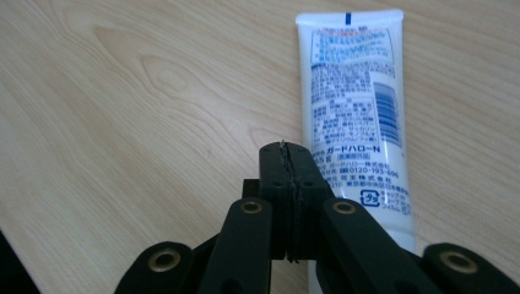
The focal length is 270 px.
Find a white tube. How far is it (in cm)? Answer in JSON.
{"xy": [351, 41], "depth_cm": 14.9}
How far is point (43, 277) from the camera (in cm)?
13.9
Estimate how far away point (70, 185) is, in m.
0.156
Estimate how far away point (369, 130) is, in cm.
12.3
